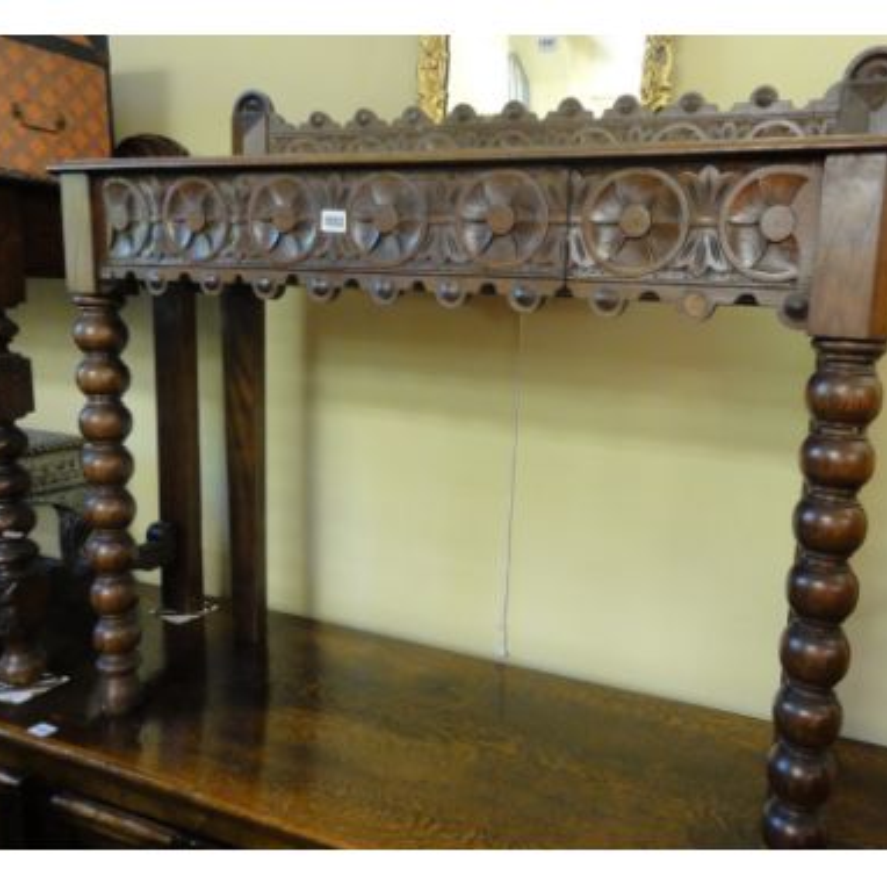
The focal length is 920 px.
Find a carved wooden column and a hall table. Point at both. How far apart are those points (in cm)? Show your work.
Carved wooden column: at (834, 479), depth ≈ 95.5 cm
Hall table: at (523, 249), depth ≈ 103.2 cm
Gap across the image ≈ 41.3 cm
Depth gap = 103.2 − 95.5 = 7.7 cm
Straight-line distance = √(gap across the image² + depth gap²) = √(41.3² + 7.7²) = 42.0 cm
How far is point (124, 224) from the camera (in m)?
1.210
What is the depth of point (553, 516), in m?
1.529
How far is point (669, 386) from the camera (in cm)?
141.2
